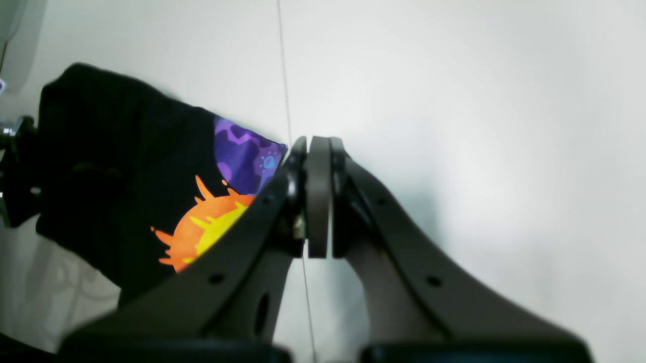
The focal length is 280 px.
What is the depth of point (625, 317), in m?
0.15
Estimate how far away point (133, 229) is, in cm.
28.0
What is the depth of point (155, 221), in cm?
27.1
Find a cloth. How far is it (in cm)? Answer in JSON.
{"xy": [158, 170], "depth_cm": 27.6}
